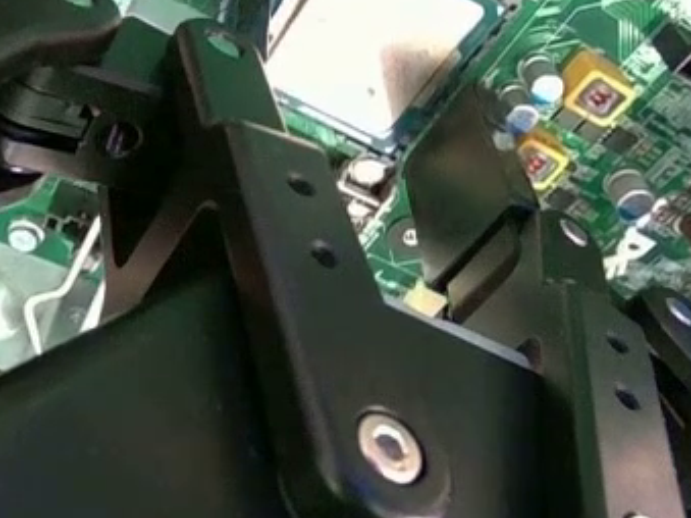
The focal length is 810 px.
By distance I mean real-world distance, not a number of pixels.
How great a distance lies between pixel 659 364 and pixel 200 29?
83mm

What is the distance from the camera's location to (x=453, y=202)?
14.1 cm

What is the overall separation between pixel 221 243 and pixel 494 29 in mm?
82

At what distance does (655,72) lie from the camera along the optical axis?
15.9 cm

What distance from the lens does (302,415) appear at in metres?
0.068

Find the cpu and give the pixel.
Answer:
(378, 31)

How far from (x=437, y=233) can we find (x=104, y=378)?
8.6 centimetres

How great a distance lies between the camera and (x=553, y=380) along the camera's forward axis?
9.7 centimetres

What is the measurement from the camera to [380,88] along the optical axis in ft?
0.497

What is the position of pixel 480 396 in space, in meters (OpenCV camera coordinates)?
(0.015, 0.015, 0.090)

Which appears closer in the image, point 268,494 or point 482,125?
point 268,494

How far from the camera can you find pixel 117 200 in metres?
0.115

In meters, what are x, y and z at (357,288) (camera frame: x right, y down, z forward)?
(0.001, 0.003, 0.084)

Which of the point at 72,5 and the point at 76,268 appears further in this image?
the point at 76,268

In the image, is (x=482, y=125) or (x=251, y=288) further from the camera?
(x=482, y=125)

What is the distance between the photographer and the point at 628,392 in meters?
0.096

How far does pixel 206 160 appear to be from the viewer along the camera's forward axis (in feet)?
0.310

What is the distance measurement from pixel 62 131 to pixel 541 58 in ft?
0.302
